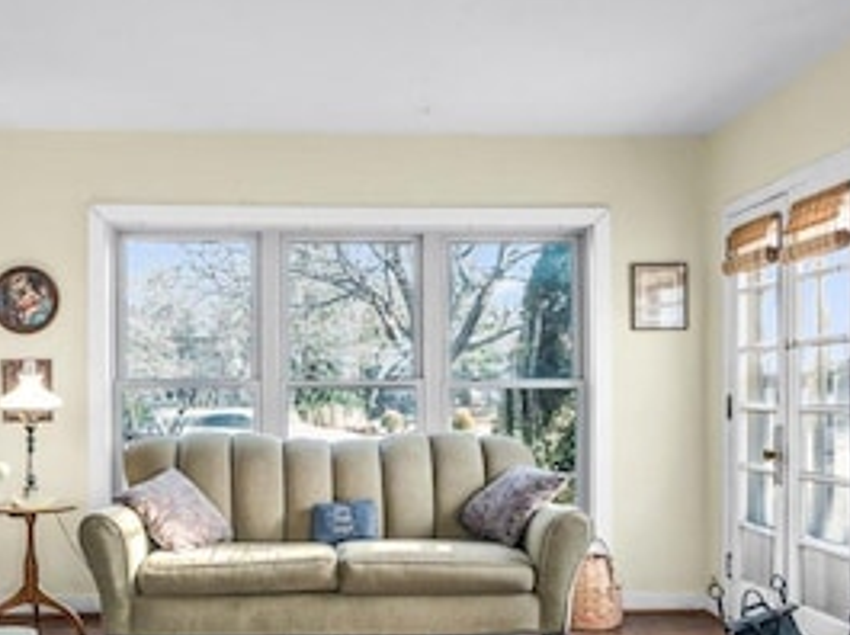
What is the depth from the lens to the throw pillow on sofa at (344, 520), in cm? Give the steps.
Edge pixels: (310, 524), (377, 521)
Actual size across the view ≈ 33.9 cm
Size in pixels = √((377 − 310)² + (524 − 521)²) = 67 px
Focal length ≈ 1140 px
Distance = focal length × actual size / size in pixels = 1140 × 33.9 / 67 = 576.8 cm
